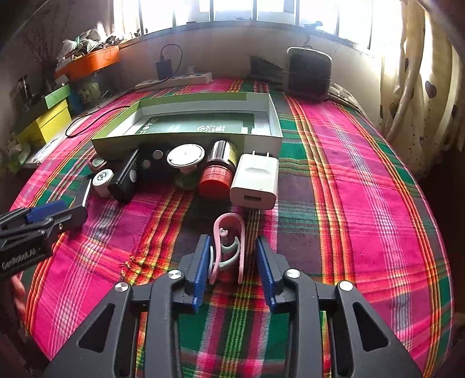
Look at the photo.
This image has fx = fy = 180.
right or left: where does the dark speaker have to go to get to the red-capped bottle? left
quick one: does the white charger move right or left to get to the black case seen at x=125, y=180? left
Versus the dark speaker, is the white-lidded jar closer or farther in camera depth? closer
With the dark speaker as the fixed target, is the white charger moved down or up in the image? up
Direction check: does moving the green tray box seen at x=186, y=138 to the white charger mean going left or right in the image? right
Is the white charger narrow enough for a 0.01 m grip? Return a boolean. false
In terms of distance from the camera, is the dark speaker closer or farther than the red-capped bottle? farther
